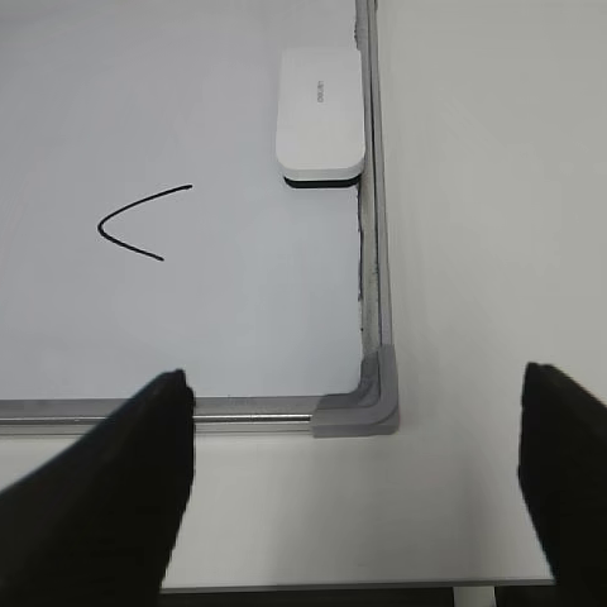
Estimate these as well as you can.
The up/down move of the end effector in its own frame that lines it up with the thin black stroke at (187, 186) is 48 millimetres down.
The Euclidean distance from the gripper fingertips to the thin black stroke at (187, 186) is 351 millimetres.
